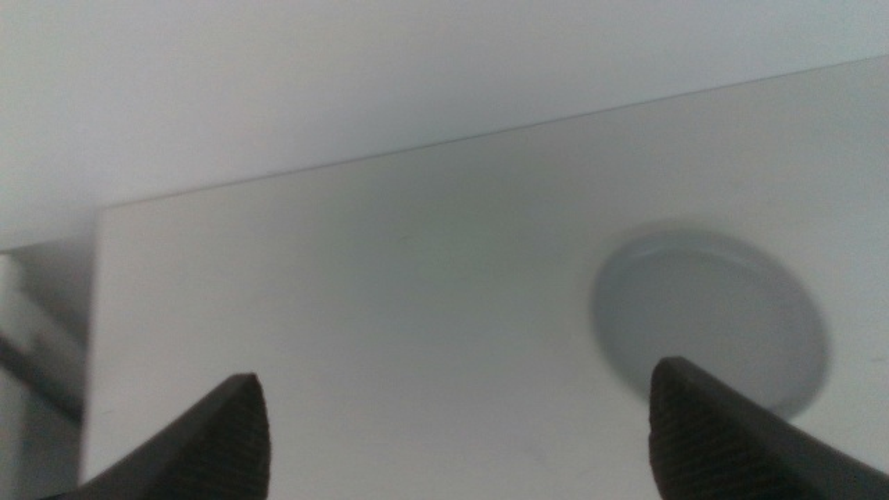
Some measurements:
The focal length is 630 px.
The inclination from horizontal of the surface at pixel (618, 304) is 1°.
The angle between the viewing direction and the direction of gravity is 38°.
